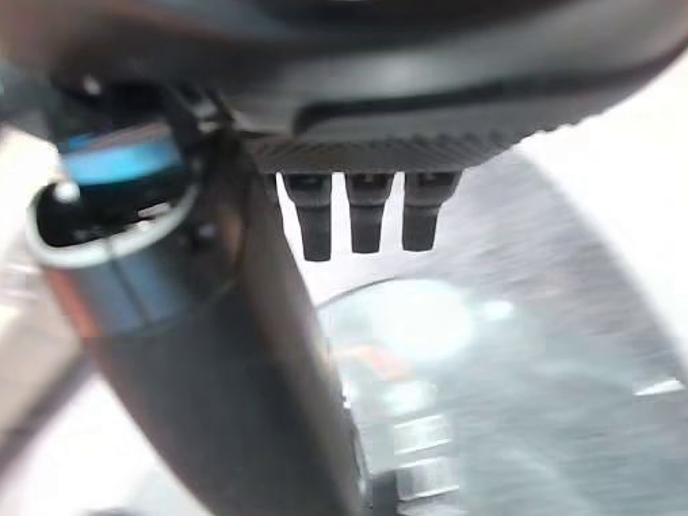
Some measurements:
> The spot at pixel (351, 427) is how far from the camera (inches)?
3.3 inches
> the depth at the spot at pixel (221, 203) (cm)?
5.3 centimeters
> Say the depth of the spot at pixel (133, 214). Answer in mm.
53 millimeters
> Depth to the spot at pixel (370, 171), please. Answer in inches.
3.2 inches
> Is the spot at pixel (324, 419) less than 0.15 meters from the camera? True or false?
true
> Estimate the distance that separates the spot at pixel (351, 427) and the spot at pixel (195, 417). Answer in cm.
3.9 centimeters
